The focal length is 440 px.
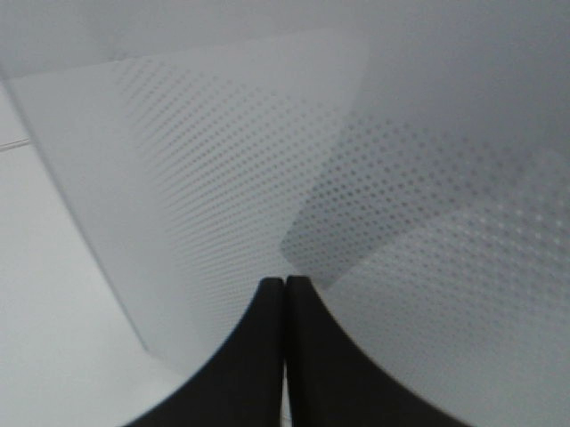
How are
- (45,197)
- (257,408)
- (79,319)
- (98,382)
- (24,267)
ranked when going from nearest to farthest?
(257,408)
(98,382)
(79,319)
(24,267)
(45,197)

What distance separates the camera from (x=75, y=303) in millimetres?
297

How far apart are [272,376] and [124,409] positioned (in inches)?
8.56

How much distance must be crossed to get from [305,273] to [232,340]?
4.2cm

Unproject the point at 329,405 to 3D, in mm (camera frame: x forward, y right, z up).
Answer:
(63, 7, -30)

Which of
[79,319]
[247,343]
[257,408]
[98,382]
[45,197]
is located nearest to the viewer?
[257,408]

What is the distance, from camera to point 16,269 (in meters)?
0.318

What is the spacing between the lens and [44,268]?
0.318 meters

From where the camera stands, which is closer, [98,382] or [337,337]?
[337,337]

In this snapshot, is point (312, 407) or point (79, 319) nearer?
point (312, 407)

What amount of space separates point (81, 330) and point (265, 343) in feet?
0.800

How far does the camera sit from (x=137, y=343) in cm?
27.4

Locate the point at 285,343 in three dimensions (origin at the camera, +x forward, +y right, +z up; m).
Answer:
(0.098, 0.000, -0.033)

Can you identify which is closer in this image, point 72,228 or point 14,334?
point 14,334

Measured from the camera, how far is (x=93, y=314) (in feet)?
0.953

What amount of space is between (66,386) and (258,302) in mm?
219

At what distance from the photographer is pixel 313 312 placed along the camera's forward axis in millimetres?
95

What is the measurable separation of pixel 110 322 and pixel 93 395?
4.5 cm

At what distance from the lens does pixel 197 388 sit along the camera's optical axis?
0.224 ft

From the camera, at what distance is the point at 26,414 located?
250 millimetres

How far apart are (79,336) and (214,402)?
254 millimetres

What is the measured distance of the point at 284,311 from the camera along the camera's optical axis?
98 millimetres

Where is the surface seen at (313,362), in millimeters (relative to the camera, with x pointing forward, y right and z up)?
(77, 5, -29)
